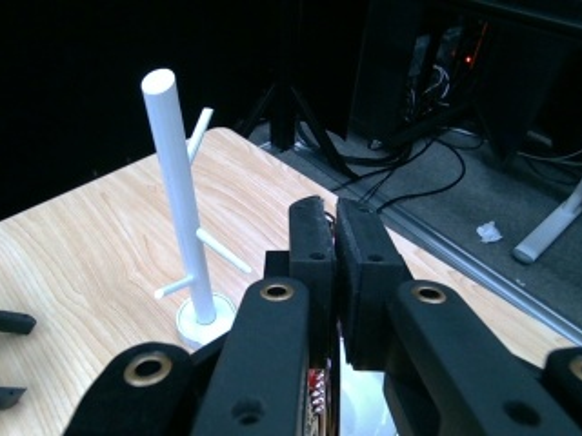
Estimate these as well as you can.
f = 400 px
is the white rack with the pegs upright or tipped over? upright
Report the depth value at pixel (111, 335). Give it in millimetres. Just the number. 394
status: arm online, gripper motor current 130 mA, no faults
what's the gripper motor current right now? 130 mA
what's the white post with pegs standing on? it's standing on the light wood-look tabletop.
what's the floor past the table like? grey, looks like carpet
